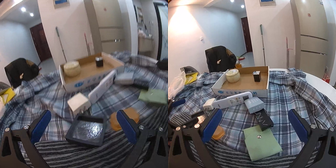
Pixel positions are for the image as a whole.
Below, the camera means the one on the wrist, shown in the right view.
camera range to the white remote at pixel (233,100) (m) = 0.259
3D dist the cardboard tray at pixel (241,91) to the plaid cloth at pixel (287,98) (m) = 0.168
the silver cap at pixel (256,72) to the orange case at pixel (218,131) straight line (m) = 0.281
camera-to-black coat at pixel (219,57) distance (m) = 1.441
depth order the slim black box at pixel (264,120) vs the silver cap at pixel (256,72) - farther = silver cap
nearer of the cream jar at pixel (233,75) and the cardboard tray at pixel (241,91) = cardboard tray
